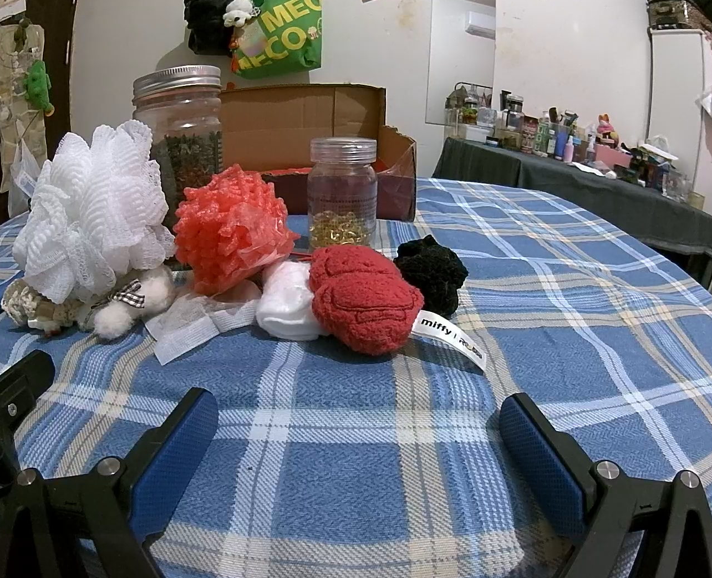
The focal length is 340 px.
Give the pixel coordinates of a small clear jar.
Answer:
[342, 194]

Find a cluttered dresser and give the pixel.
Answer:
[570,166]

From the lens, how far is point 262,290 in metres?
0.159

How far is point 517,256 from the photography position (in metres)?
0.241

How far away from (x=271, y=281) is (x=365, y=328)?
57 millimetres

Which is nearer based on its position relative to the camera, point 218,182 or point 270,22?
point 218,182

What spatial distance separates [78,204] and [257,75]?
1.263 meters

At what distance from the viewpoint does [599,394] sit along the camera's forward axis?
0.112 meters

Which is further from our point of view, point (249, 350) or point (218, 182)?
point (218, 182)

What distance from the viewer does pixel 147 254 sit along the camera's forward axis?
144 millimetres

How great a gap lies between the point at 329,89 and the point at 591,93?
5.127 feet

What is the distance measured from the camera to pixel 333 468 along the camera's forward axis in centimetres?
8.9

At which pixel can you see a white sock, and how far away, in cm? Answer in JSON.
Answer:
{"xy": [285, 305], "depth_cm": 14.3}

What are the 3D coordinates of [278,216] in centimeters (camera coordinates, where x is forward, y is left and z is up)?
(16.1, 3.8, 3.5)

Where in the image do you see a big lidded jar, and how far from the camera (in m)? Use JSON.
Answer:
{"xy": [180, 133], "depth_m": 0.159}

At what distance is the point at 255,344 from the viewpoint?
0.458 feet

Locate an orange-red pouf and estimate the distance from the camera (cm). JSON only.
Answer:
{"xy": [233, 233], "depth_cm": 12.8}

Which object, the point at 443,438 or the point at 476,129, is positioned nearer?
the point at 443,438

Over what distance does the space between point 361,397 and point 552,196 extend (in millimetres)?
470

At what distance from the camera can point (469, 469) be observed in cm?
8.8

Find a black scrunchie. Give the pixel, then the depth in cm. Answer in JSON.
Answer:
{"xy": [432, 269], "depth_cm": 15.5}

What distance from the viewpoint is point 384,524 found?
72mm

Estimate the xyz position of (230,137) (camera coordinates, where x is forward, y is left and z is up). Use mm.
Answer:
(483, 199, 243)
